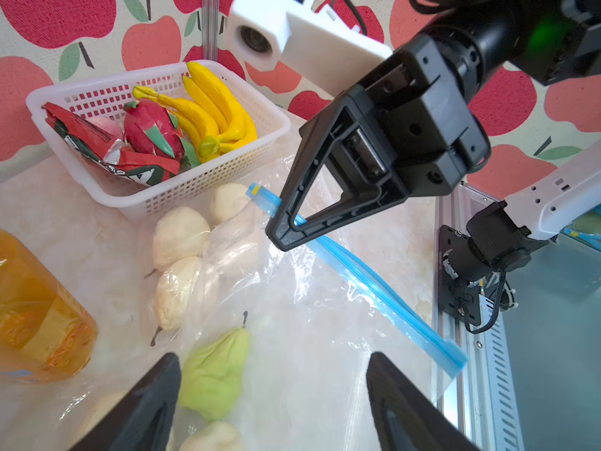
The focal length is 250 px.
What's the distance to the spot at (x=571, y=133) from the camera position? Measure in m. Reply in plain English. Estimated at 0.598 m.
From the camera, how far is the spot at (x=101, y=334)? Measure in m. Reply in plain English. Its depth is about 0.288 m.
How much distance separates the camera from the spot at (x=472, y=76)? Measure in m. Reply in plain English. I'd say 0.148 m.
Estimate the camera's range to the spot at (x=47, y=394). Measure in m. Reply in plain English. Maybe 0.244 m.
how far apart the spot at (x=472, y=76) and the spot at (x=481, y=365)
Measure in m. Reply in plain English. They're about 0.437 m apart.
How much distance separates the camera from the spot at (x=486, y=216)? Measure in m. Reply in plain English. The spot at (x=486, y=216) sits about 0.438 m away.
